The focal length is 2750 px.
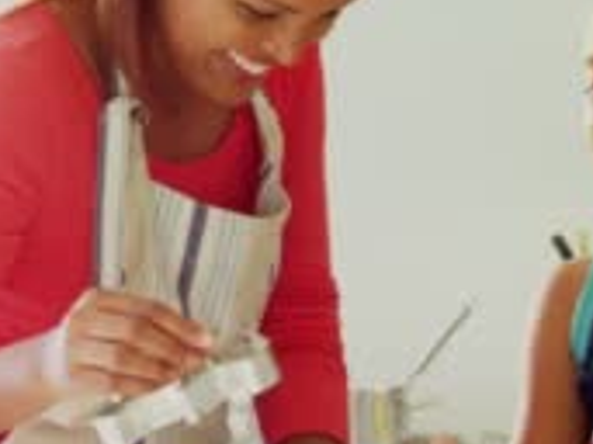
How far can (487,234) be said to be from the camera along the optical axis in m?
3.68

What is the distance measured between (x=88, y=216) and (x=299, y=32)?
238 mm

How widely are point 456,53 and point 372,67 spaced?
0.11m

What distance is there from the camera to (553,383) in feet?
7.62

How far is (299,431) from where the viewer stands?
2310 millimetres

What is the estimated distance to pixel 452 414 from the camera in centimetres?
363

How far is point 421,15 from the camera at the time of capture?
369 centimetres

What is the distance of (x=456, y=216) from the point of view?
3.68 m

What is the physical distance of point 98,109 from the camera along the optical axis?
2.21 m

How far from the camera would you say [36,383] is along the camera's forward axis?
1.84 meters

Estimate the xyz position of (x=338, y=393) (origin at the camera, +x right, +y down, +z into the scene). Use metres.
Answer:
(0.04, 0.15, 2.36)

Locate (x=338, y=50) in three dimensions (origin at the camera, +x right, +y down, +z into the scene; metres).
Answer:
(0.06, -0.23, 3.69)

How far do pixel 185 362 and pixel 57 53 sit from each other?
1.83 ft

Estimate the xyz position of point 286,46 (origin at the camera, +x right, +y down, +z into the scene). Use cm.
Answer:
(-1, -14, 215)

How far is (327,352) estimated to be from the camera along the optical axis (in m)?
2.38

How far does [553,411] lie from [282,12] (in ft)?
1.44
